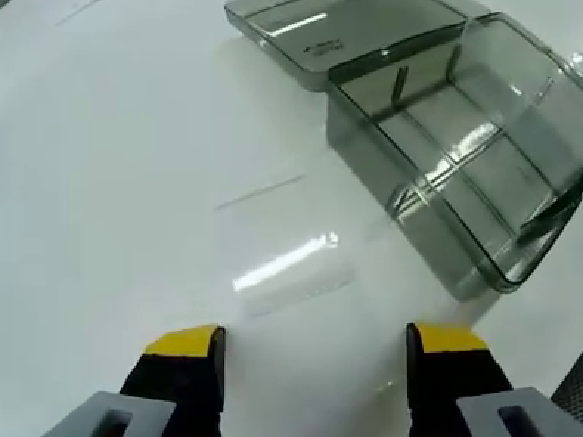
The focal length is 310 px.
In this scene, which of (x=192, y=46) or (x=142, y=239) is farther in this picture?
(x=192, y=46)

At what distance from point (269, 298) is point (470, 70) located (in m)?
0.20

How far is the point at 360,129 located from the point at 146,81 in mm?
166

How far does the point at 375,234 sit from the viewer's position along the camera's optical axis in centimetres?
14.2

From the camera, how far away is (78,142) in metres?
0.18

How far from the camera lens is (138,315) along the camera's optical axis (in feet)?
0.44

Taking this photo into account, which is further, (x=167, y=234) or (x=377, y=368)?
(x=167, y=234)

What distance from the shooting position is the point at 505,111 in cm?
16.4

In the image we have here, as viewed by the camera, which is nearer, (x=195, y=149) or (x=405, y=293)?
(x=405, y=293)

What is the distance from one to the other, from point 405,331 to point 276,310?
57mm

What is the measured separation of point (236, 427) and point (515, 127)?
0.23 metres

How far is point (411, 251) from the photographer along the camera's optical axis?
137 millimetres

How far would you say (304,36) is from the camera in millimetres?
162

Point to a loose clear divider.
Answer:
(291, 266)

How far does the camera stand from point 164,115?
17.9 cm

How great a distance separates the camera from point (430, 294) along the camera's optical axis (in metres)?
0.13

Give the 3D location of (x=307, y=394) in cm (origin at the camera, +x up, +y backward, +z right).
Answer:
(-7.5, -11.7, 0.6)

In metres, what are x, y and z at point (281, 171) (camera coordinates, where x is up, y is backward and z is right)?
(0.024, -0.157, -0.005)
